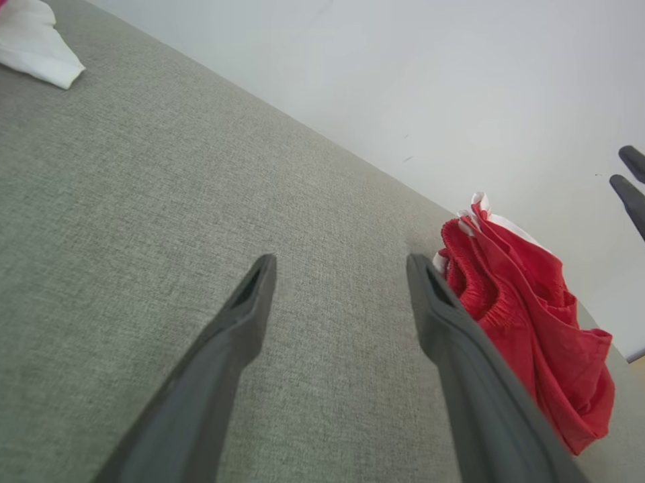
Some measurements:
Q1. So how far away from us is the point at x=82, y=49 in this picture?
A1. I'd say 9.4 in.

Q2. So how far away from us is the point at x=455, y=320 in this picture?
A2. I'd say 3.0 in.

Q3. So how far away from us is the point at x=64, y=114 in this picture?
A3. I'd say 7.1 in.

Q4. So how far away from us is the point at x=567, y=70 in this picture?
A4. I'd say 21.0 in.

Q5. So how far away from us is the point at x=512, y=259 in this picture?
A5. I'd say 9.2 in.

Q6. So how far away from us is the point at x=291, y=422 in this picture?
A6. I'd say 5.7 in.

